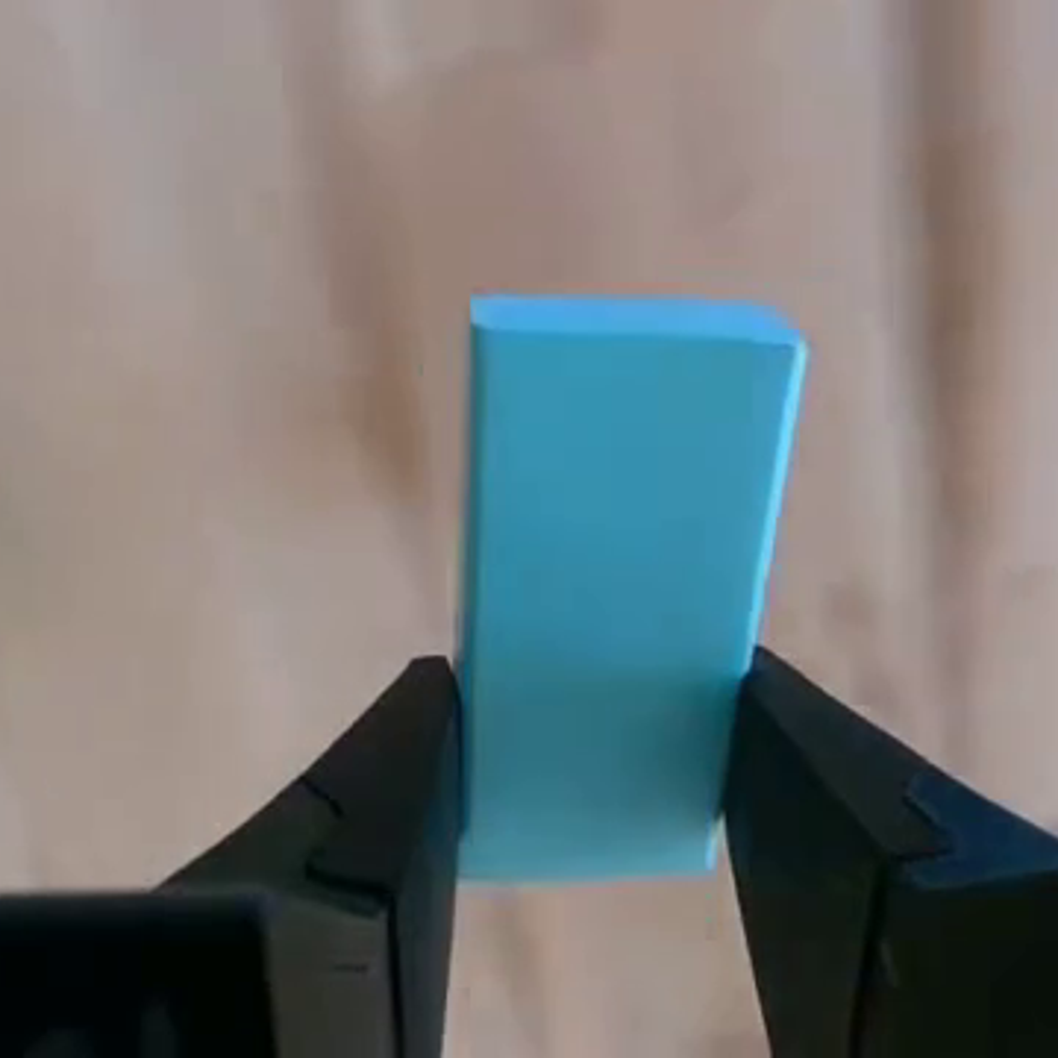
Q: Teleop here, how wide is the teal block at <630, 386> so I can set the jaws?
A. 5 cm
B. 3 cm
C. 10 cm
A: B
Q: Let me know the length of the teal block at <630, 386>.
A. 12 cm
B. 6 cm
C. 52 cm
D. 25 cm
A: B
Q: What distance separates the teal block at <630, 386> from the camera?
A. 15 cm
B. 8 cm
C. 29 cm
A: B
